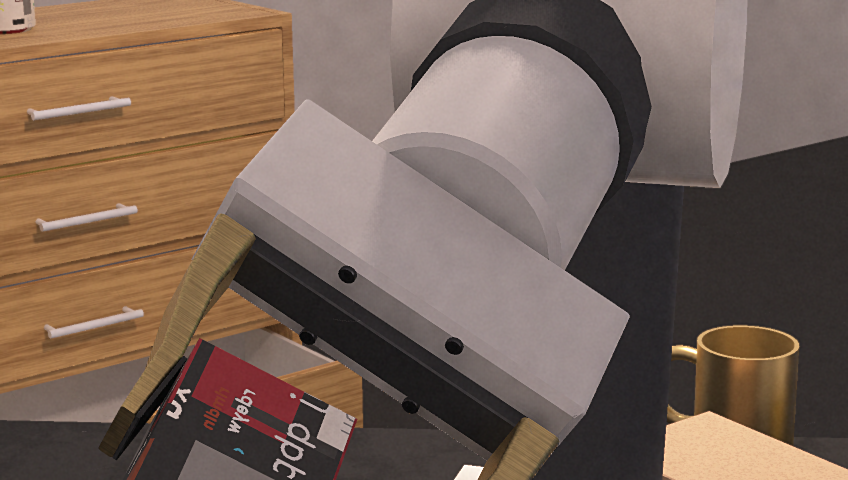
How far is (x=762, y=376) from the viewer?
43.91 inches

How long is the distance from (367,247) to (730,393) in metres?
0.718

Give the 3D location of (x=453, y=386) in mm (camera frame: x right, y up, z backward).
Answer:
(8, -39, -444)

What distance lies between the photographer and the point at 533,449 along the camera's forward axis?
434 millimetres

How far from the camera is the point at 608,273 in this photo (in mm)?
737

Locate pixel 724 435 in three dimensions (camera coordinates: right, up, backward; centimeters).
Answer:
(18.8, -12.2, -104.7)

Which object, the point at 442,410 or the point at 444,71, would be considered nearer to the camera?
the point at 442,410

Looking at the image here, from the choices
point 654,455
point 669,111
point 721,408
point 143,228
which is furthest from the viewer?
point 143,228

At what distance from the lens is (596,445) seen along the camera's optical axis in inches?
29.12

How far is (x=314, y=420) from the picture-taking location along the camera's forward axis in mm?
397

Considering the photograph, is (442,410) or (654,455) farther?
(654,455)

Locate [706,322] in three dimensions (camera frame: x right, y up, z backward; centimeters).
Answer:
(57.5, -16.8, -340.4)

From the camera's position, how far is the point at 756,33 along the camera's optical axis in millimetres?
4626

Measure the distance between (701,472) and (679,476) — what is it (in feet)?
0.049

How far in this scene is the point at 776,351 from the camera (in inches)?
45.97

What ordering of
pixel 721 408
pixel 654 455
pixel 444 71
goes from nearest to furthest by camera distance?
pixel 444 71
pixel 654 455
pixel 721 408

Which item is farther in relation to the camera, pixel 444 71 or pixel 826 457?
pixel 826 457

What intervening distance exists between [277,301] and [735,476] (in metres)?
0.597

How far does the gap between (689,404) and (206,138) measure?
108.5 centimetres

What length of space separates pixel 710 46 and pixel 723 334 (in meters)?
0.659

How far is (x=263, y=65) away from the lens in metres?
2.392

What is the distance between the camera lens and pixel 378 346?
44.5cm

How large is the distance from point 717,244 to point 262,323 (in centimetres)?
170.0
